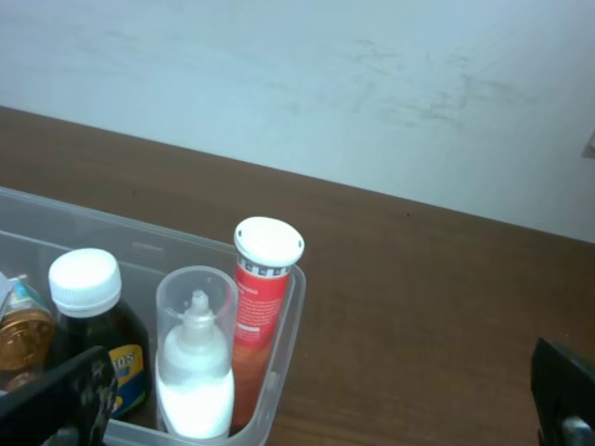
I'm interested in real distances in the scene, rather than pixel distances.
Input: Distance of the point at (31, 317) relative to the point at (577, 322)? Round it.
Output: 20in
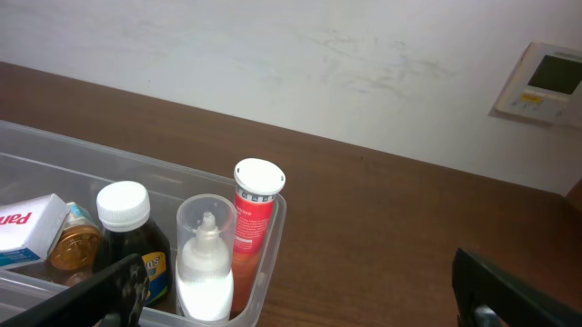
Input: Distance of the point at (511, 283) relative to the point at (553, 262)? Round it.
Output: 19in
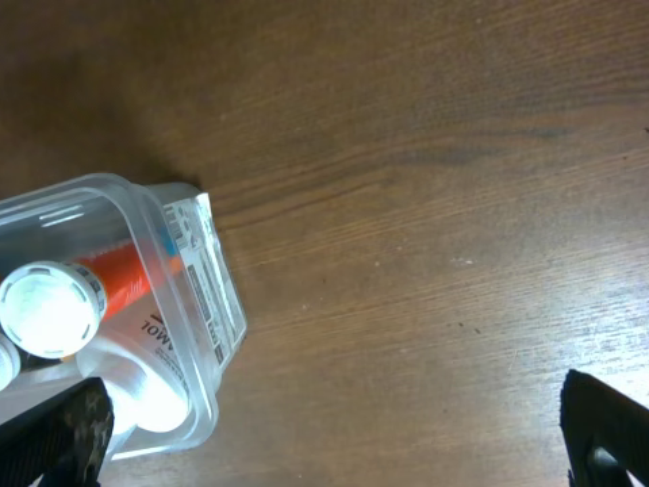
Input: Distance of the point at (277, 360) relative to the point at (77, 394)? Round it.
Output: 9in
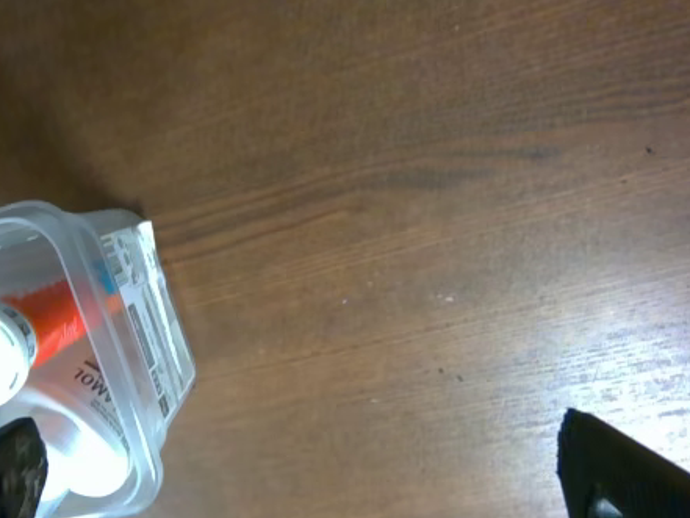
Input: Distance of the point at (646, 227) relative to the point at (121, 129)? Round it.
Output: 11in
